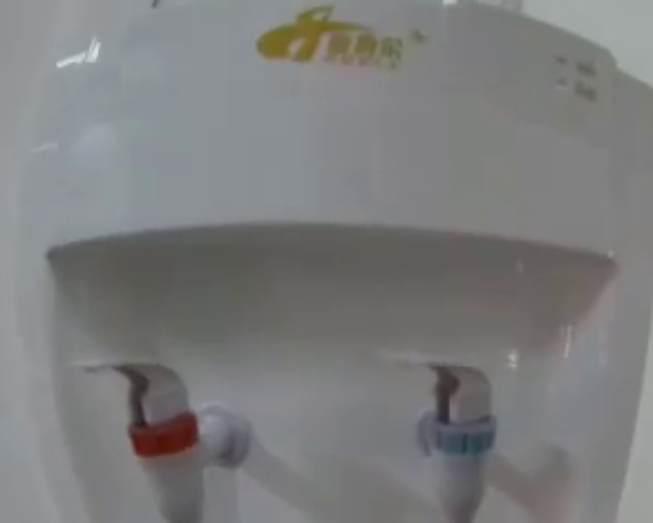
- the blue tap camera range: 9.3 centimetres
